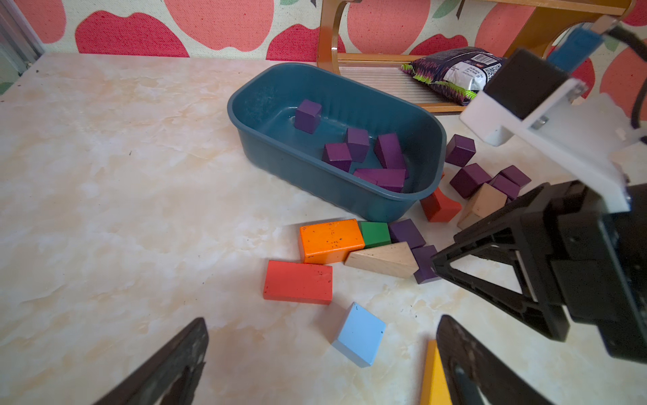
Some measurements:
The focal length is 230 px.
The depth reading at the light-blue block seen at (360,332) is 17.1 cm.
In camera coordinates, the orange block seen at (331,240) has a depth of 21.2 cm.
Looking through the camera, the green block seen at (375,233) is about 23.8 cm away.
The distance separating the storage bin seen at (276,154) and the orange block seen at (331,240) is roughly 10.2 cm.
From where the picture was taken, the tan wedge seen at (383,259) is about 20.7 cm away.
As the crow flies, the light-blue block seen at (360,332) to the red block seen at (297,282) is 6.4 cm.
